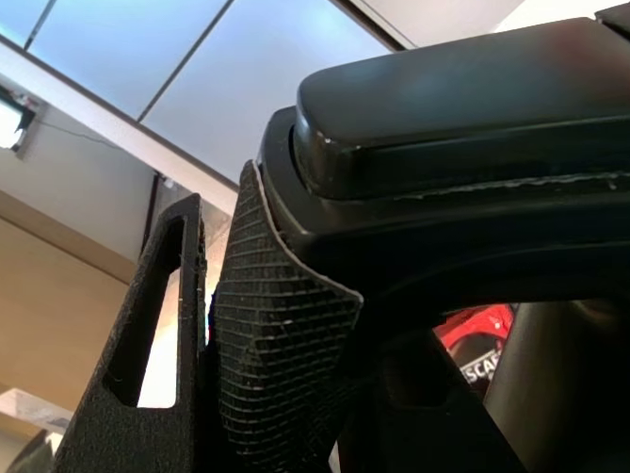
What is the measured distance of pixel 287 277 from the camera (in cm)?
6.7

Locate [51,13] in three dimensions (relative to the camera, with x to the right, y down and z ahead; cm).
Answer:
(-68.8, -58.7, 151.5)

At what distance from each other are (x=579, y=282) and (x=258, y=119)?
1825mm

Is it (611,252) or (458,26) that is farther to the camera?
(458,26)

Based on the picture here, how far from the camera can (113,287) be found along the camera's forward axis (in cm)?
308.7

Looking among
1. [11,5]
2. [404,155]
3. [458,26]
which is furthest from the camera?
[458,26]

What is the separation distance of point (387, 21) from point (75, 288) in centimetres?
199.0

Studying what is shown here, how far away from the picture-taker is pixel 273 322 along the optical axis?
2.75 inches

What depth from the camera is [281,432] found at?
7.9 centimetres

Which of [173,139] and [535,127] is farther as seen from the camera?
[173,139]

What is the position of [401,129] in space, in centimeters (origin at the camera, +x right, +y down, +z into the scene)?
(0.9, -1.1, 6.6)

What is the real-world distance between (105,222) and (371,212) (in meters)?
3.813

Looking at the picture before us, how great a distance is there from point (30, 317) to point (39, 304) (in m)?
0.093

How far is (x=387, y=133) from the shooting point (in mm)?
65

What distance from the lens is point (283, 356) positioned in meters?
0.072

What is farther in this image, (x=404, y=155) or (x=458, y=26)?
(x=458, y=26)

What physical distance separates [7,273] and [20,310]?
0.202m

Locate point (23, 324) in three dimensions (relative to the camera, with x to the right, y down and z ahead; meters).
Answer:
(-1.301, 0.395, 2.544)

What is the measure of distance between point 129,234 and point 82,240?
0.593m

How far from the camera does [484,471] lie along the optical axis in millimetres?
76

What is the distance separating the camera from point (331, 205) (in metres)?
0.066

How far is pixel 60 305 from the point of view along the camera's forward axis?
108.87 inches

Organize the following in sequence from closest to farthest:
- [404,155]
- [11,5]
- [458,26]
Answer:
[404,155] → [11,5] → [458,26]
